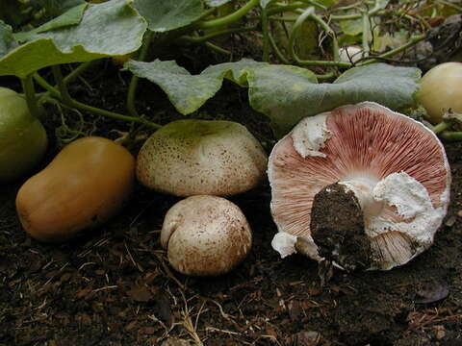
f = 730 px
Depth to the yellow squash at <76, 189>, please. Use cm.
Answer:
51.3 centimetres.
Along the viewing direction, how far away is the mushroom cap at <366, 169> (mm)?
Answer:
506 millimetres.
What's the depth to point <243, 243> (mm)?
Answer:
492 millimetres.
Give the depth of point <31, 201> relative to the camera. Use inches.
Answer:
20.0 inches.
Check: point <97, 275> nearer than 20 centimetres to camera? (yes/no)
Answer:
No.
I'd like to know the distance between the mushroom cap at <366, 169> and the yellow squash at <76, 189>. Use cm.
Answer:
20.2 centimetres.
